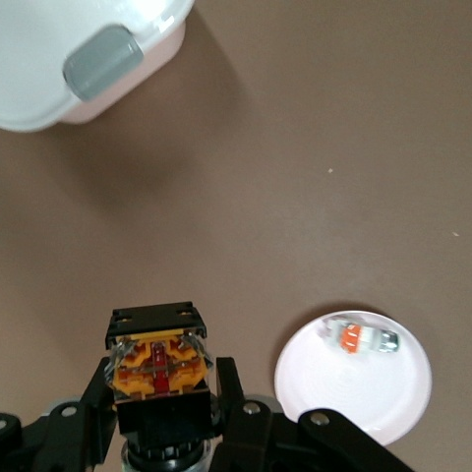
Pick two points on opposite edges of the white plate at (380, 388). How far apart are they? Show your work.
Physical size ≈ 18.5 cm
Opposite edges: (282, 353), (430, 392)
Size in pixels = sqrt((430 - 282)^2 + (392 - 353)^2) = 153 px
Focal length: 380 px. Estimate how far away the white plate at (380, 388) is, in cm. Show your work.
Distance from the camera = focal length * physical size / size in pixels = 380 * 18.5 / 153 = 45.9 cm
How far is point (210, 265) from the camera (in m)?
0.477
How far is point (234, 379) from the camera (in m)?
0.137
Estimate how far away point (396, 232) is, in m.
0.453
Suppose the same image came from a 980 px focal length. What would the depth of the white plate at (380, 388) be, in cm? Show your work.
Distance from the camera = focal length * physical size / size in pixels = 980 * 18.5 / 153 = 118.5 cm
